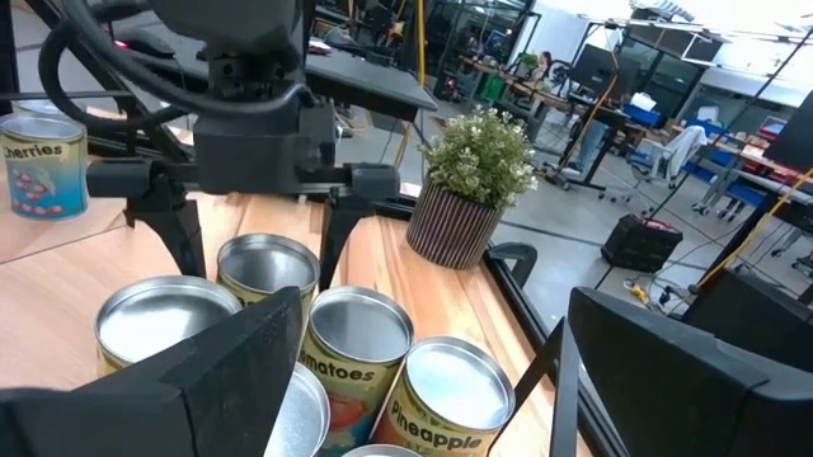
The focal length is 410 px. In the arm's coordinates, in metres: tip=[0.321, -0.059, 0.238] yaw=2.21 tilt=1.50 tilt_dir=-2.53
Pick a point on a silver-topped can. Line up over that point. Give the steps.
Silver-topped can: pixel (159, 311)
Where the gripper would land: below the picture
Offset right in the picture ≈ -0.110 m
Offset up in the picture ≈ 0.085 m
Picture right, in the arm's axes = (cos(yaw), sin(yaw)) = (cos(2.21), sin(2.21)) = (-0.597, 0.803)
Picture up, in the arm's axes = (-sin(yaw), cos(yaw)) = (-0.803, -0.597)
Move = offset right * picture right + offset up * picture up = -0.110 * (-0.597, 0.803) + 0.085 * (-0.803, -0.597) = (-0.003, -0.139) m
Target = tip + move = (0.321, -0.059) + (-0.003, -0.139) = (0.318, -0.198) m
Length of the move = sqrt((-0.003)^2 + (-0.139)^2) = 0.139 m
Lined up before moving (within 0.02 m)? 0.139 >= 0.02, so no
